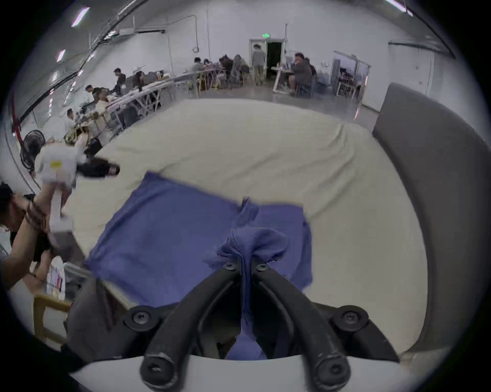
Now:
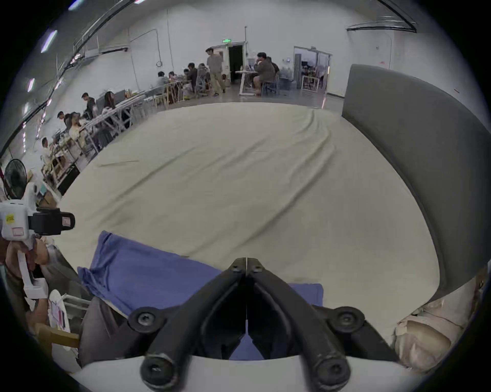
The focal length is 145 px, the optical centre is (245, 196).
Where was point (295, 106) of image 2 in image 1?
[326, 116]
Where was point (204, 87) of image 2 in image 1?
[238, 79]
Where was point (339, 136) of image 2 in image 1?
[364, 158]
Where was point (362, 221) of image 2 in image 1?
[362, 260]
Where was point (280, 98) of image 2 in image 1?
[313, 102]
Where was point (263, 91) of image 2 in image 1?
[297, 92]
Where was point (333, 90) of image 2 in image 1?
[369, 103]
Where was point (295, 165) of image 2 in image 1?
[310, 185]
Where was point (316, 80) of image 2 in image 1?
[353, 88]
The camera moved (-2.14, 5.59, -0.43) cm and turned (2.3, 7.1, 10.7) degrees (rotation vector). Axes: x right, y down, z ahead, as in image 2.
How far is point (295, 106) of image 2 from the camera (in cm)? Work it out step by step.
Same point in image 1: (326, 116)
Lens distortion: too large to triangulate
Depth: about 102.6 cm
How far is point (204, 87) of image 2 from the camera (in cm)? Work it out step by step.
Same point in image 1: (238, 79)
Lens distortion: too large to triangulate
Depth: about 367.2 cm
